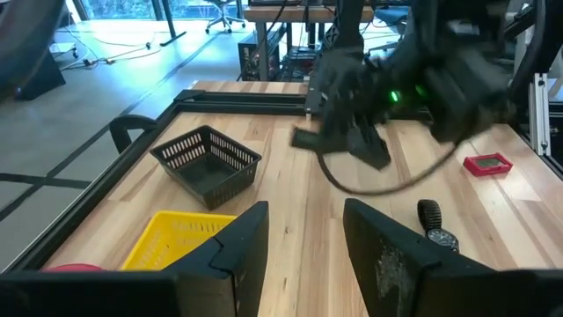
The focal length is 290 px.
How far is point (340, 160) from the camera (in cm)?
50.6
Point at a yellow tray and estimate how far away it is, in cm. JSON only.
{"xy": [177, 232], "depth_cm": 35.6}
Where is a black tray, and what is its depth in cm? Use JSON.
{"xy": [204, 158], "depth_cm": 52.5}
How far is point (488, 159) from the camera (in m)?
0.470
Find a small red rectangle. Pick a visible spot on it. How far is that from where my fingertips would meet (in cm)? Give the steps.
Where the fingertips would meet: at (309, 211), depth: about 11.0 cm
Small red rectangle: at (479, 171), depth: about 45.3 cm
Ahead = object depth - fingertip depth = 45.3 - 11.0 = 34.3 cm
Right of the fingertips: about 30.5 cm
Down from the fingertips: about -0.3 cm
Total distance = sqrt(ahead^2 + right^2 + down^2) = sqrt(34.3^2 + 30.5^2 + (-0.3)^2) = 45.9 cm
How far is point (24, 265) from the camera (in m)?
0.343
